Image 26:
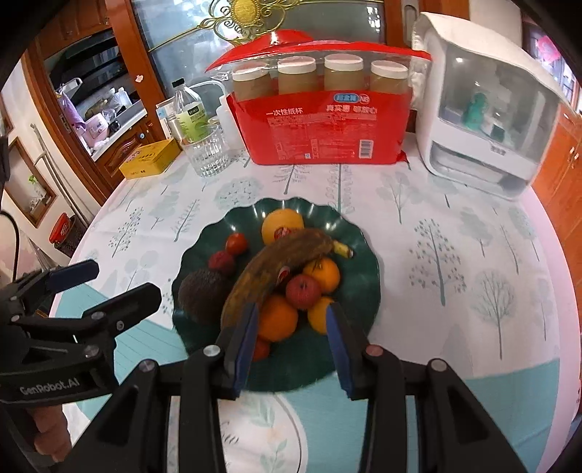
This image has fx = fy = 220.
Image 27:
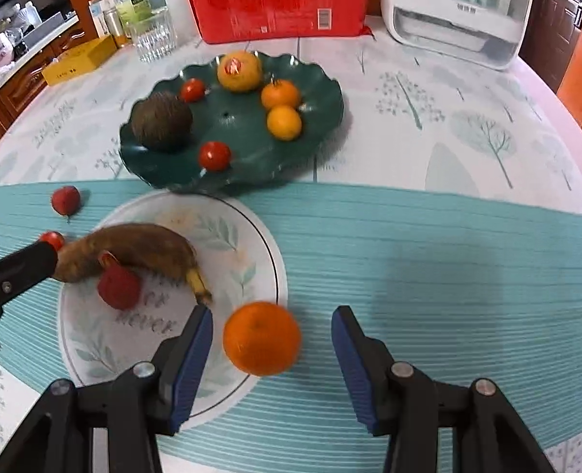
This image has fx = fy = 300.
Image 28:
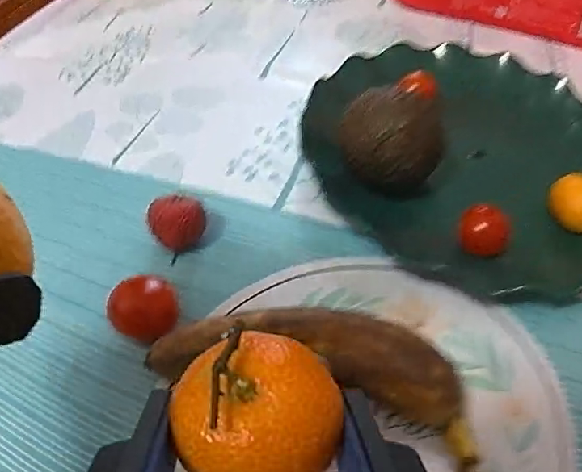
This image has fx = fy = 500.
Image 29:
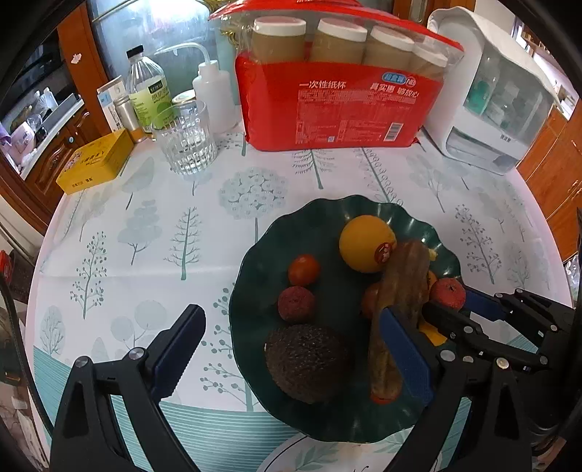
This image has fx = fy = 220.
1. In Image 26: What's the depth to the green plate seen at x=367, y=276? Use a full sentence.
Relative to the camera, the green plate seen at x=367, y=276 sits at a depth of 23 centimetres.
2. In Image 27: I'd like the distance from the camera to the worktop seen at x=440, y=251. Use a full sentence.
From the lens, the worktop seen at x=440, y=251 is about 22 centimetres away.
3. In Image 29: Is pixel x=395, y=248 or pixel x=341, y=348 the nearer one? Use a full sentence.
Looking at pixel x=395, y=248 and pixel x=341, y=348, what sits nearer the lens is pixel x=341, y=348.
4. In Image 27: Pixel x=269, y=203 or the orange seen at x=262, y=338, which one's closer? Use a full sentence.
Between the orange seen at x=262, y=338 and pixel x=269, y=203, the lens is nearest to the orange seen at x=262, y=338.
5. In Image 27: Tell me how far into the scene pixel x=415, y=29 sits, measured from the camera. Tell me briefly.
The photo places pixel x=415, y=29 at a depth of 38 centimetres.
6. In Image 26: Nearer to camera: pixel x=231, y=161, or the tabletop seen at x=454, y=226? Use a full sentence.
From the camera's viewpoint, the closer of pixel x=231, y=161 and the tabletop seen at x=454, y=226 is the tabletop seen at x=454, y=226.
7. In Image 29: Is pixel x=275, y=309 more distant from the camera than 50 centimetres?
no
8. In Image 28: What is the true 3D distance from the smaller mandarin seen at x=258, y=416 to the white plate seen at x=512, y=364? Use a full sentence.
The vector from the smaller mandarin seen at x=258, y=416 to the white plate seen at x=512, y=364 has a length of 18 centimetres.
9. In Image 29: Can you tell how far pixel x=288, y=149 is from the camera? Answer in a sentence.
The distance from the camera to pixel x=288, y=149 comes out to 31 centimetres.
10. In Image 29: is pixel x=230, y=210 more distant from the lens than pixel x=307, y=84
yes
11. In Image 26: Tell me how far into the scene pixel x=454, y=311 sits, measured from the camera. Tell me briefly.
The distance between the lens and pixel x=454, y=311 is 21 centimetres.
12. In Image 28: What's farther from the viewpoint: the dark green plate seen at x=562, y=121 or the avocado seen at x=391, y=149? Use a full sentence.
For the dark green plate seen at x=562, y=121 versus the avocado seen at x=391, y=149, the deeper object is the dark green plate.
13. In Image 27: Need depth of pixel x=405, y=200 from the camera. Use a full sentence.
From where the picture was taken, pixel x=405, y=200 is about 24 centimetres away.
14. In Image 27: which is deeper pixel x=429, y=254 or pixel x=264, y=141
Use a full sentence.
Checking pixel x=429, y=254 against pixel x=264, y=141, the farther from the camera turns out to be pixel x=264, y=141.
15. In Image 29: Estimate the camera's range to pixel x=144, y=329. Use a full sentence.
From the look of it, pixel x=144, y=329 is 19 centimetres from the camera.
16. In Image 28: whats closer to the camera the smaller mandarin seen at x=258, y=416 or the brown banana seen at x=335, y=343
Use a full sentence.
The smaller mandarin seen at x=258, y=416 and the brown banana seen at x=335, y=343 differ in depth, and the closer of them is the smaller mandarin.
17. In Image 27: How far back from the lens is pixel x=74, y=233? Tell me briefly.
The photo places pixel x=74, y=233 at a depth of 24 centimetres.
